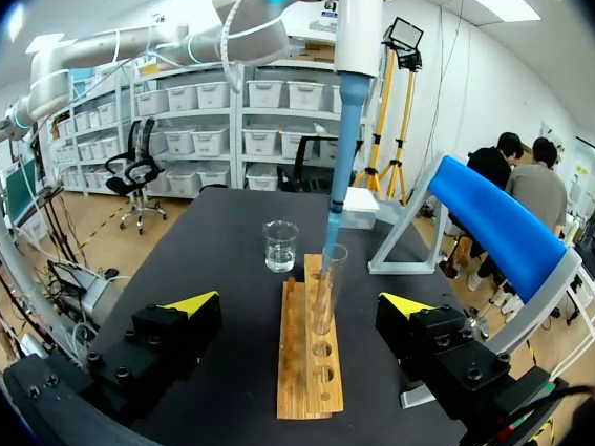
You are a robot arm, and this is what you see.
Prompt: Find the distance between the test tube seen at (x=324, y=281) and the camera.
Response: From the look of it, the test tube seen at (x=324, y=281) is 0.6 feet from the camera.

Prompt: What is the distance between the camera and the surface at (x=276, y=130)?
Response: Seen from the camera, the surface at (x=276, y=130) lies at a depth of 5.8 feet.

Prompt: How far away does the surface at (x=319, y=191) sit from the point where this was shot?
Response: The photo places the surface at (x=319, y=191) at a depth of 4.9 feet.

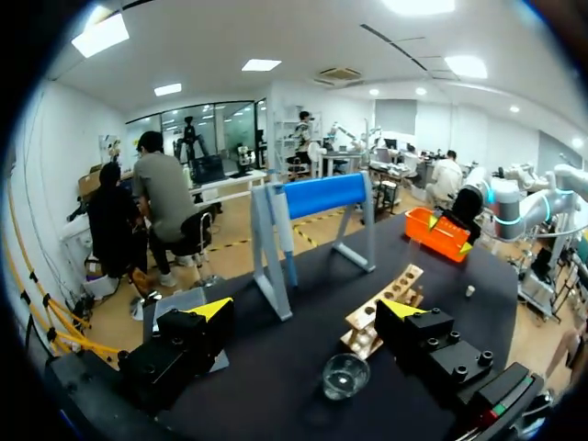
Prompt: Find the distance between the surface at (x=283, y=232) and the camera.
Response: From the look of it, the surface at (x=283, y=232) is 1.1 feet from the camera.

Prompt: What is the distance between the camera and the surface at (x=430, y=140)?
Response: Seen from the camera, the surface at (x=430, y=140) lies at a depth of 13.7 feet.

Prompt: How far away does the surface at (x=294, y=111) sit from the point where this was shot?
Response: The photo places the surface at (x=294, y=111) at a depth of 13.9 feet.

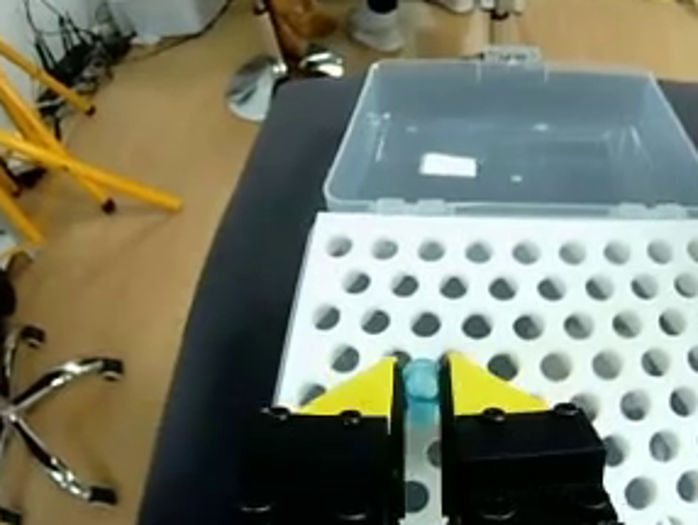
Prompt: Find the distance between the tip box seen at (x=638, y=338) and the camera.
Response: From the look of it, the tip box seen at (x=638, y=338) is 0.4 feet from the camera.

Prompt: What is the distance between the camera and the surface at (x=445, y=318)?
Response: Seen from the camera, the surface at (x=445, y=318) lies at a depth of 0.4 feet.

Prompt: How far away does the surface at (x=225, y=357) sit from the point where this was shot?
Response: The photo places the surface at (x=225, y=357) at a depth of 0.7 feet.

